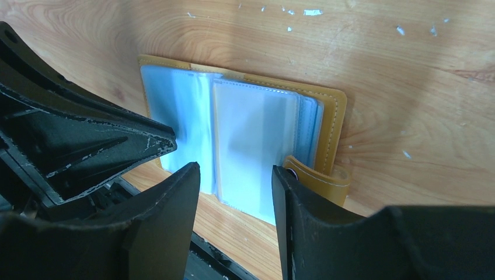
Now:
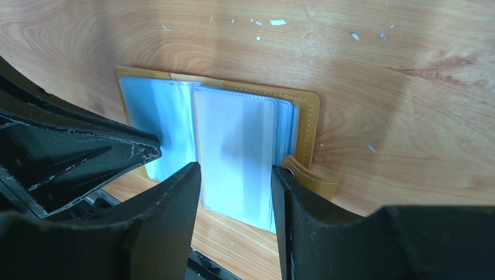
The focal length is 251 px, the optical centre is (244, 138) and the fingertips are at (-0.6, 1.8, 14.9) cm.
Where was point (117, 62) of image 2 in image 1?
[139, 49]
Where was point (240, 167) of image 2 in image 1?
[258, 164]
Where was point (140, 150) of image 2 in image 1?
[156, 143]
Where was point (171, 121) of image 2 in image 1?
[189, 113]
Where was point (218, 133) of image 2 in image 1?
[236, 129]
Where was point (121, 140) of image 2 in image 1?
[137, 132]
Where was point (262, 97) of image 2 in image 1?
[284, 93]
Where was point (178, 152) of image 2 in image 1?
[194, 146]
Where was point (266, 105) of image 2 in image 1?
[288, 101]
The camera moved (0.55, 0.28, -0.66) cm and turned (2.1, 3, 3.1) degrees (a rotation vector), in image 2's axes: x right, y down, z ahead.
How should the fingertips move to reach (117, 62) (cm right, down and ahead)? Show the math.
In image 1: (139, 49)
Lens distortion: small
With the camera's turn undone = (139, 49) rotated by (-2.1, -3, -3.1) degrees = (120, 63)
Parallax in x = 120 - 117 = 3 px, too small to triangulate
Depth ≈ 20.1 cm
Right of the camera ≈ -10.3 cm
Down from the camera ≈ -6.2 cm
From the fingertips = (right, down, depth) - fingertips = (-10.3, -6.2, 20.1) - (-0.6, 1.8, 14.9) = (-9.7, -8.0, 5.2) cm
If I closed now, would that point be between the fingertips? no
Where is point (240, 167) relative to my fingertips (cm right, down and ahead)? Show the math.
In image 1: (258, 164)
Lens distortion: small, but there's too little parallax to triangulate reliably
Depth ≈ 16.0 cm
Right of the camera = (x - centre x) * depth / focal length = (240 - 244) * 16.0 / 251 = -0.3 cm
Down from the camera = (y - centre y) * depth / focal length = (167 - 138) * 16.0 / 251 = 1.8 cm
From the fingertips = (right, down, depth) - fingertips = (-0.3, 1.8, 16.0) - (-0.6, 1.8, 14.9) = (0.3, 0.0, 1.1) cm
If I closed now, would that point be between the fingertips? maybe
